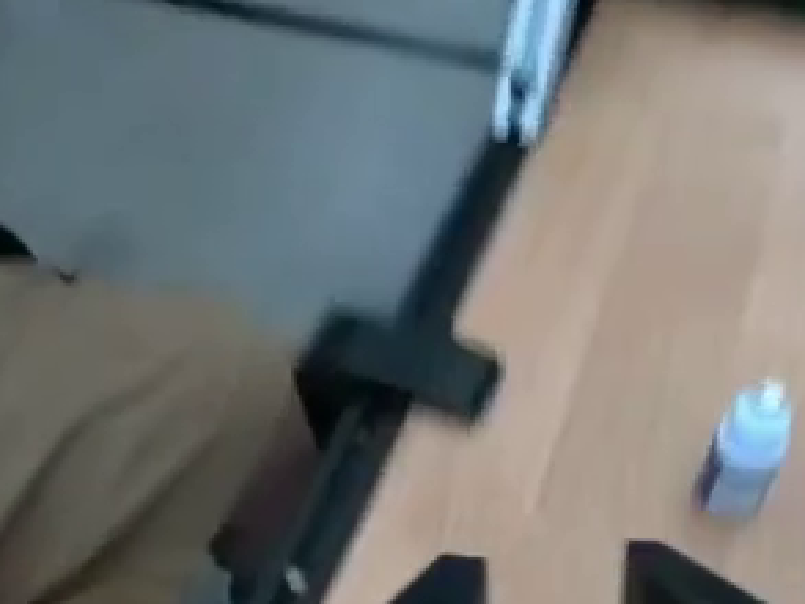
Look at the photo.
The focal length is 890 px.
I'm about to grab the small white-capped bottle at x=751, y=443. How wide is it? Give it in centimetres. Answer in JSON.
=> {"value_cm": 1.7}
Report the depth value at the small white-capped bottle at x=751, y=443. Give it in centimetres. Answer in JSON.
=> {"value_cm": 22.7}
